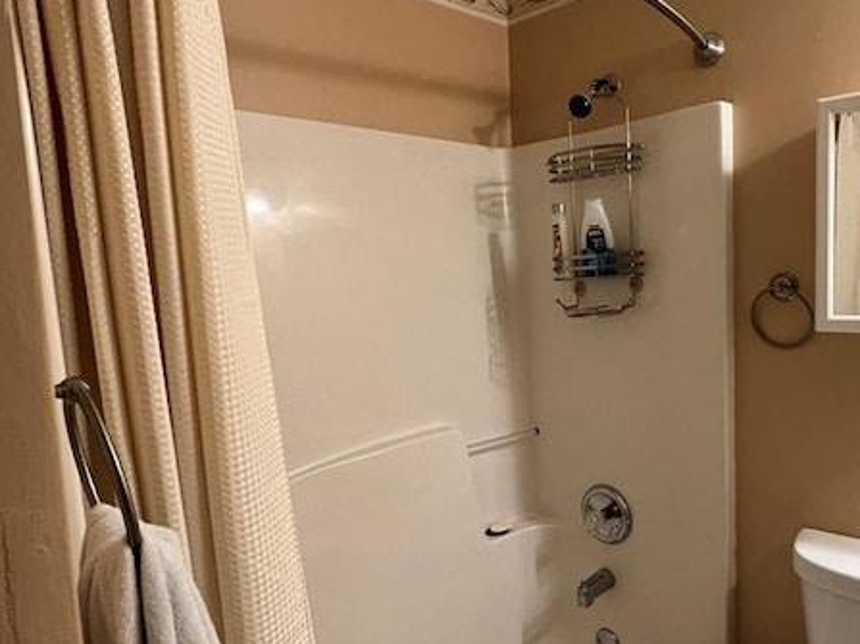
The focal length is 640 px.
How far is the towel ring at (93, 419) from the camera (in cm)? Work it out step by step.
Opposite edges: (69, 376), (134, 558)
True span ≈ 17.3 cm
Apparent span = √((134 − 69)² + (558 − 376)²) = 193 px
Distance = focal length × true span ÷ apparent span = 640 × 17.3 ÷ 193 = 57.4 cm
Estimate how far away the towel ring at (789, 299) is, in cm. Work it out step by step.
Opposite edges: (783, 271), (783, 351)
True span ≈ 18.6 cm
Apparent span = 351 − 271 = 80 px
Distance = focal length × true span ÷ apparent span = 640 × 18.6 ÷ 80 = 148.8 cm
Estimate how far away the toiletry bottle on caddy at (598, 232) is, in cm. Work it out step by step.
Opposite edges: (593, 198), (599, 278)
True span ≈ 21.4 cm
Apparent span = √((599 − 593)² + (278 − 198)²) = 80 px
Distance = focal length × true span ÷ apparent span = 640 × 21.4 ÷ 80 = 171.2 cm
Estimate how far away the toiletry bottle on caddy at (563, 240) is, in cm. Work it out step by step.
Opposite edges: (560, 202), (562, 279)
True span ≈ 21.6 cm
Apparent span = √((562 − 560)² + (279 − 202)²) = 77 px
Distance = focal length × true span ÷ apparent span = 640 × 21.6 ÷ 77 = 179.5 cm
